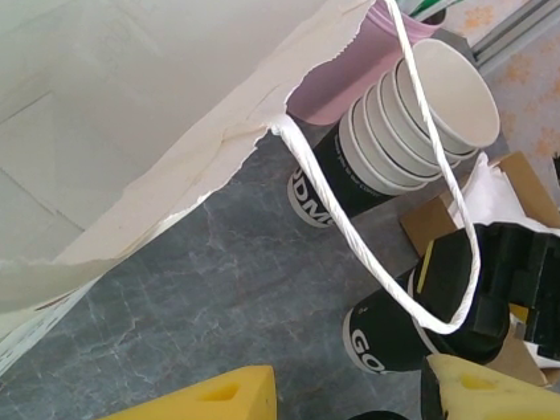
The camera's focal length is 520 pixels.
What is the depth gap between the gripper fingertips and the white paper bag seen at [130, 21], along the approach direction only in inches? Format: JSON
Answer: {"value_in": 9.5}
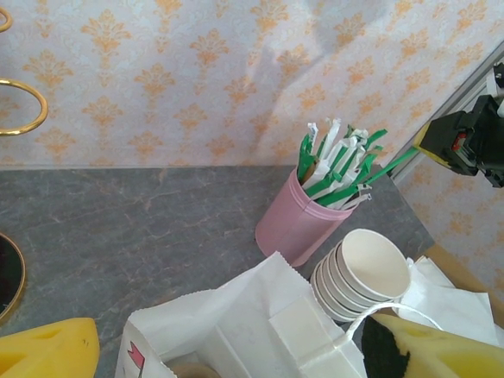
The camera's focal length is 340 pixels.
What is the depth gap between the gripper fingertips and the bag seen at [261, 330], along the approach direction only in inches? Format: JSON
Answer: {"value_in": 5.8}
